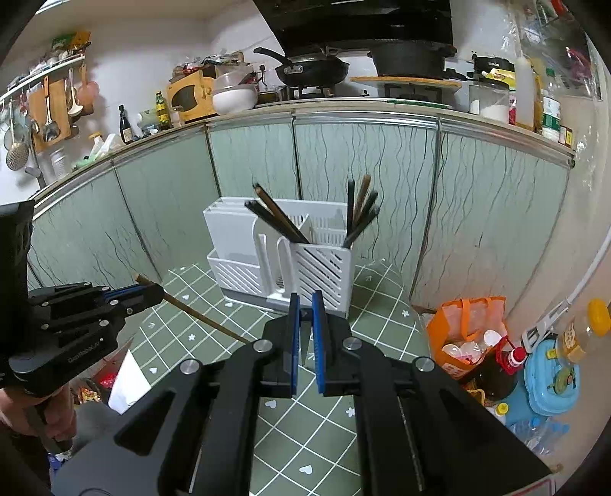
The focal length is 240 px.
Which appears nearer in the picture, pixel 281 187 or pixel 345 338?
pixel 345 338

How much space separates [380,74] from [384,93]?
0.081 meters

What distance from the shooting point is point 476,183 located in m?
0.492

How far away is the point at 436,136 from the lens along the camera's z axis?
49.8 centimetres

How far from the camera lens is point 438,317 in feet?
1.870

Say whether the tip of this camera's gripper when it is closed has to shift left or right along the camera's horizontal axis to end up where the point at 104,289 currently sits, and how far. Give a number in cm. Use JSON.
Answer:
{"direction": "left", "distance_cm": 17.3}

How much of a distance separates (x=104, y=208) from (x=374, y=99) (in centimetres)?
97.2

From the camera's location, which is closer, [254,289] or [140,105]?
[254,289]

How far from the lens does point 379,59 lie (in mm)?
651

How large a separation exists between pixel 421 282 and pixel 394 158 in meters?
0.440

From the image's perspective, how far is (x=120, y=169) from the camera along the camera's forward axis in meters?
0.612

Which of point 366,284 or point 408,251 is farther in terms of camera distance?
point 408,251

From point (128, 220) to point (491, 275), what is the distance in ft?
4.220

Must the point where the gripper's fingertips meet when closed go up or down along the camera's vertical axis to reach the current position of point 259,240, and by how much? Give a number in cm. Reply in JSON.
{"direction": "up", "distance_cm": 4.2}

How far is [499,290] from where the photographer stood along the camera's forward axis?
0.589m

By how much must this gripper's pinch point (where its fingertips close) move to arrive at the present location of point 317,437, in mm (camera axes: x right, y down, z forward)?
(17, 213, 98)

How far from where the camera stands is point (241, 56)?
1.148m

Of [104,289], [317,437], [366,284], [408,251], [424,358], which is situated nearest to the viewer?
[424,358]

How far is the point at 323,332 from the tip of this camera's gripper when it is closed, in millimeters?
41

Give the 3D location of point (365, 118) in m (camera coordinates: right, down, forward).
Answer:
(0.175, -0.356, 0.579)

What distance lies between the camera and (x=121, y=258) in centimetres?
69.3

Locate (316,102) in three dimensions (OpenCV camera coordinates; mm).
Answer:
(42, -446, 641)

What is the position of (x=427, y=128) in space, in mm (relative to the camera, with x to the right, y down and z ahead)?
(327, -308, 503)

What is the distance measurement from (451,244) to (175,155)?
1060mm

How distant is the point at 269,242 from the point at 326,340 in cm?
25.4

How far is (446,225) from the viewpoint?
1.977ft

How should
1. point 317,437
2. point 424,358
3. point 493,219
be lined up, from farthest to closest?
point 493,219 > point 317,437 > point 424,358
